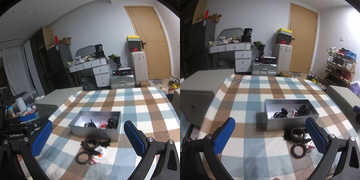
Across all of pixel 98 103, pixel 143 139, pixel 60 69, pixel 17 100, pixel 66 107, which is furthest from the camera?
pixel 60 69

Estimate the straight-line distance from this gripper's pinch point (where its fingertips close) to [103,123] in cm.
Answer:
21.7

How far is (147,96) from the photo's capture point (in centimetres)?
45.3

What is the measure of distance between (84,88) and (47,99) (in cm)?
150.3

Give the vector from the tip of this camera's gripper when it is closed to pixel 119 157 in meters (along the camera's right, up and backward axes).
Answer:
(0.089, -0.149, -0.052)

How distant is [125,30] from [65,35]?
1725 mm

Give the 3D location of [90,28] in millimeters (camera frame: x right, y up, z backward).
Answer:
(31, 1677, -1893)

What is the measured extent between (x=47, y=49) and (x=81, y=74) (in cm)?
125.6

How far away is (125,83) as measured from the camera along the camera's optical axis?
146.9cm

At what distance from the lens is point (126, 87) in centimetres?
148.1

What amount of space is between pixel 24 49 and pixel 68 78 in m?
2.485

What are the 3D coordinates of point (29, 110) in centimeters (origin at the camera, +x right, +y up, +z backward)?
(-83.1, -26.4, -92.6)

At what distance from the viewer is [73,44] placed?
2.241 meters

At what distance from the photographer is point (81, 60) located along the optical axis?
76.67 inches

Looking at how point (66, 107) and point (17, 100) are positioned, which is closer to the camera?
point (66, 107)

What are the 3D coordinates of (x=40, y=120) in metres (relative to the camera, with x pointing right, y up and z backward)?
(-0.108, -0.064, -0.154)

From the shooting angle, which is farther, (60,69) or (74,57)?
(74,57)

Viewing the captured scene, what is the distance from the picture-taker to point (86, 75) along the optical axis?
7.837ft

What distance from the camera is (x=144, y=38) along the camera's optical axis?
1.517 meters

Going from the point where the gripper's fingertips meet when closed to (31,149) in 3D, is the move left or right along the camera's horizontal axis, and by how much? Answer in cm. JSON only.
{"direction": "left", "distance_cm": 5.1}

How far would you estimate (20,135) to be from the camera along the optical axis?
0.345ft

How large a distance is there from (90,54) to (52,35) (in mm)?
1546

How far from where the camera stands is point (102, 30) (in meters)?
1.824

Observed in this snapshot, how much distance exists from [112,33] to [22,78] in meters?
3.451

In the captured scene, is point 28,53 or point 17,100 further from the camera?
point 28,53

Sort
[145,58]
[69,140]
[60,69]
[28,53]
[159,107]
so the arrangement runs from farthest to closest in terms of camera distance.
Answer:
[28,53] → [60,69] → [145,58] → [159,107] → [69,140]

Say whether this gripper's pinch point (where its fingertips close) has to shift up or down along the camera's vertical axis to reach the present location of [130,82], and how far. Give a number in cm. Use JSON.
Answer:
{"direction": "up", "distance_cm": 18.9}
